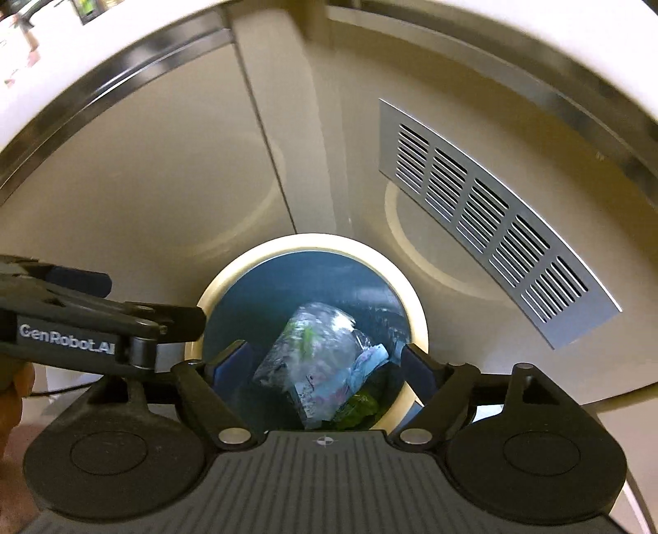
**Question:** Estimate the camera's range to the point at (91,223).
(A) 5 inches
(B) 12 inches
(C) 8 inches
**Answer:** C

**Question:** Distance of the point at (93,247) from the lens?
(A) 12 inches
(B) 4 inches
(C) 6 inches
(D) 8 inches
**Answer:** D

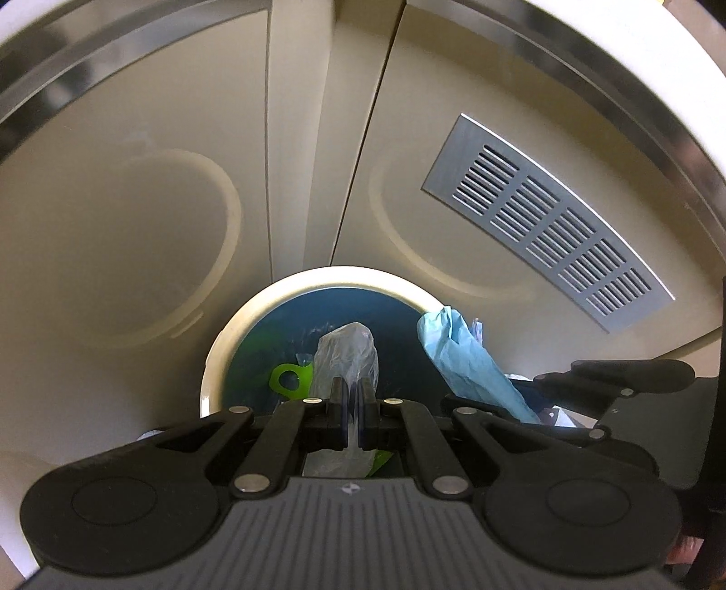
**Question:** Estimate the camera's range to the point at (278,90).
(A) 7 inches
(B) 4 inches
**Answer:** A

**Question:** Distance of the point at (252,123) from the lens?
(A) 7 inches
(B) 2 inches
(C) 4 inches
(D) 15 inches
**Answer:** A

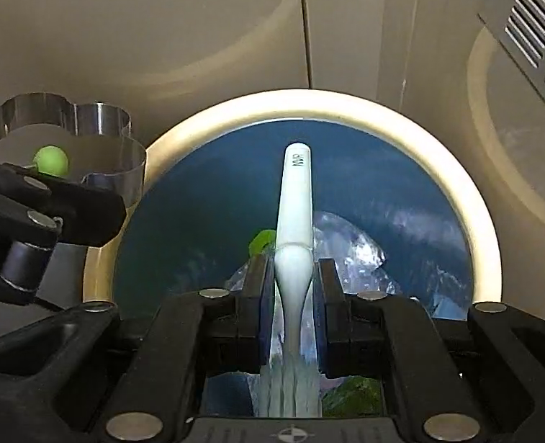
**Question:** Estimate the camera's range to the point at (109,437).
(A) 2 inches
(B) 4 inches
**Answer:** A

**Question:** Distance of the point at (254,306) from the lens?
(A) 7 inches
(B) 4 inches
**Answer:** B

